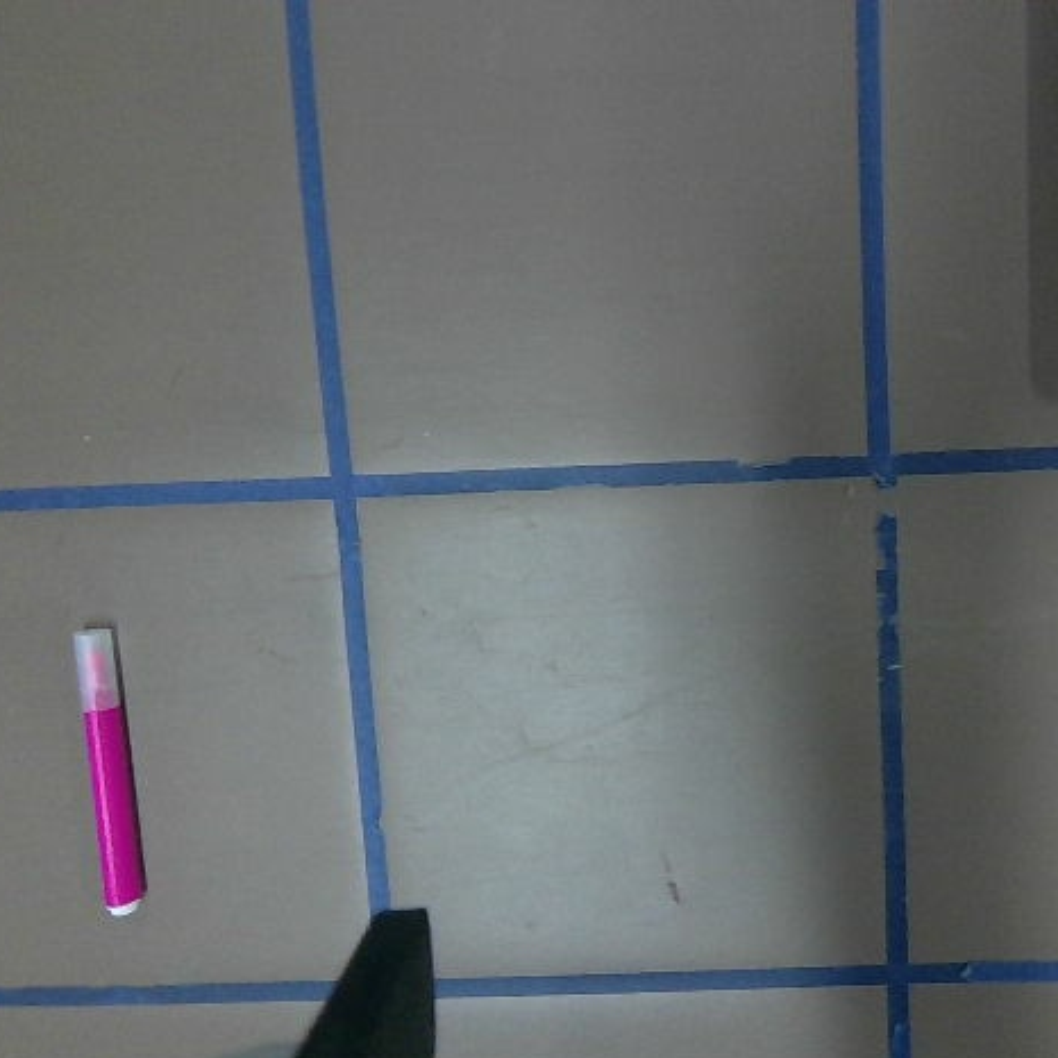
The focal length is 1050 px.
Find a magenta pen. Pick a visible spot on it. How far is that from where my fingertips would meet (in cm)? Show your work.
Where the fingertips would meet: at (746, 926), depth ≈ 16.0 cm
Magenta pen: at (110, 766), depth ≈ 48.1 cm
Forward = object depth - fingertip depth = 48.1 - 16.0 = 32.1 cm
Right of the fingertips ≈ -26.6 cm
Down from the fingertips ≈ 4.2 cm
Distance = √(forward² + right² + down²) = √(32.1² + (-26.6)² + 4.2²) = 41.9 cm
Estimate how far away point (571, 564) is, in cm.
47.4
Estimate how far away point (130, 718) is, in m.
0.488
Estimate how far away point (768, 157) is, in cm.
44.8
